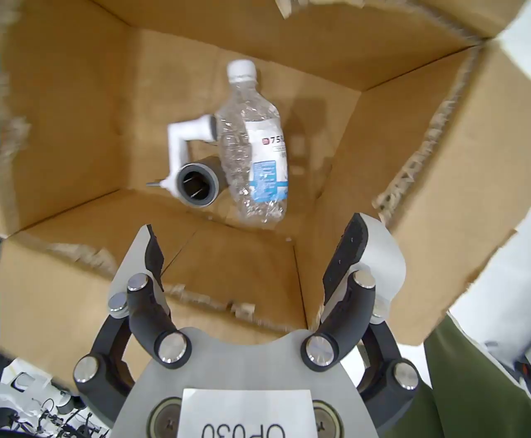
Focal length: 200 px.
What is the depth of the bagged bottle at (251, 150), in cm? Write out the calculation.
Real size: about 18.1 cm
Opposite edges: (243, 59), (259, 224)
Size in the image = sqrt((259 - 243)^2 + (224 - 59)^2) = 166 px
Distance from the camera = focal length * real size / size in the image = 200 * 18.1 / 166 = 21.8 cm
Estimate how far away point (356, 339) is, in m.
0.065
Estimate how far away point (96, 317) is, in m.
0.178
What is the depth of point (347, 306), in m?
0.071
